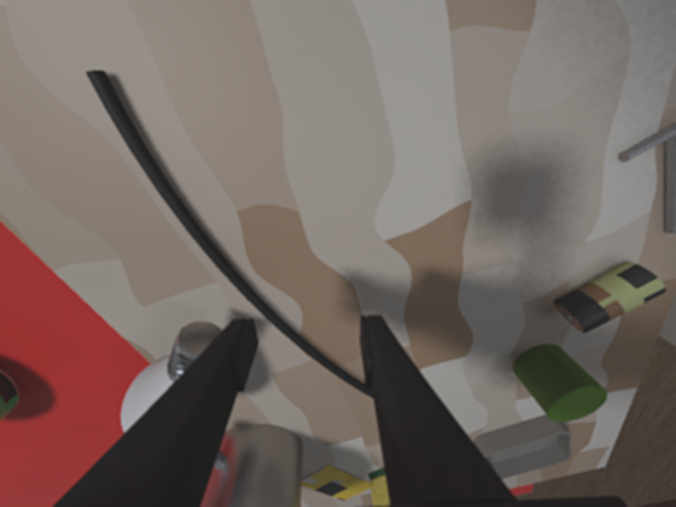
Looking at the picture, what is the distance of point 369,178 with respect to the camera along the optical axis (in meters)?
0.137

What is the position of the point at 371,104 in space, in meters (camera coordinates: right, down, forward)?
(0.016, -0.071, 0.121)

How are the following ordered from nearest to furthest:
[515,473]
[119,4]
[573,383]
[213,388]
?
1. [213,388]
2. [119,4]
3. [573,383]
4. [515,473]

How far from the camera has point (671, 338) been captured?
1.216 meters

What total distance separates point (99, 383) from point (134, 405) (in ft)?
0.304

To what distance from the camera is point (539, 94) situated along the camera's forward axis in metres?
0.124

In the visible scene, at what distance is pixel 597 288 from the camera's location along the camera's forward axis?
169 mm

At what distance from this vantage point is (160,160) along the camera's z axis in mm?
126

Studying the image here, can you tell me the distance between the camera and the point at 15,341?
172mm

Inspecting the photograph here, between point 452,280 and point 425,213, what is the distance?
56mm

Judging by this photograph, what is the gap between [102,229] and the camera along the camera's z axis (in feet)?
0.457

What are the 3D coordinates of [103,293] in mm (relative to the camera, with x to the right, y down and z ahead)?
(-147, 25, 159)

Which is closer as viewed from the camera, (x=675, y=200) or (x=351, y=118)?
(x=351, y=118)

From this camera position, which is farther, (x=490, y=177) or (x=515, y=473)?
(x=515, y=473)

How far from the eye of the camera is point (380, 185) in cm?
14.0

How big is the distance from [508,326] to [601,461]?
328 millimetres

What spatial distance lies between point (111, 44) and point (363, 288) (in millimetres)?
170
